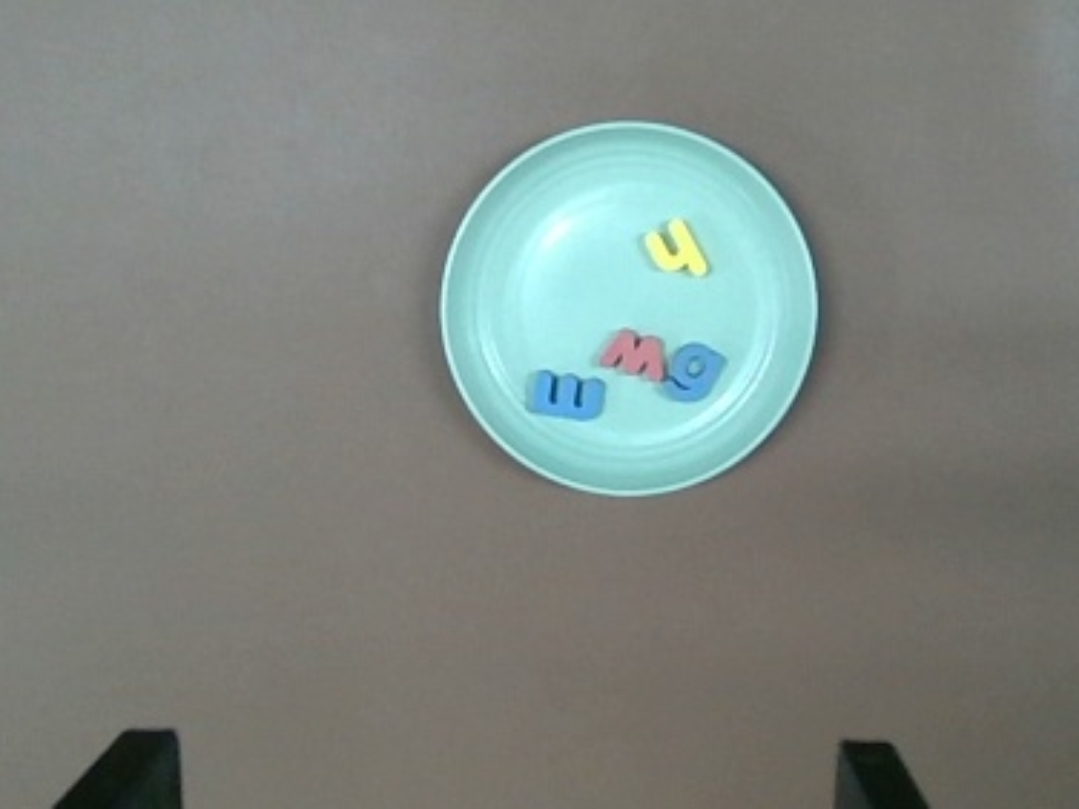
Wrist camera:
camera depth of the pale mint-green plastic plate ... 610 mm.
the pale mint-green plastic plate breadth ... 197 mm.
